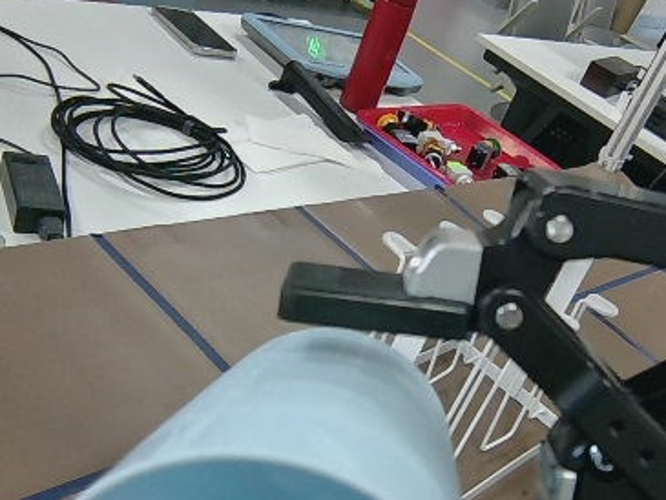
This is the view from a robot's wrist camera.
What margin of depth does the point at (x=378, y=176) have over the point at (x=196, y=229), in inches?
17.1in.

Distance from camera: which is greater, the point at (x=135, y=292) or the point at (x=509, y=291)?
The point at (x=135, y=292).

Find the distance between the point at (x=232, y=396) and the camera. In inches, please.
6.4in.

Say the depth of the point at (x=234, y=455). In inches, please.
5.3in.

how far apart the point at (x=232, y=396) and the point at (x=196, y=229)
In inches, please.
26.0in.

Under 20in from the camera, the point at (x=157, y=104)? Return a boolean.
False

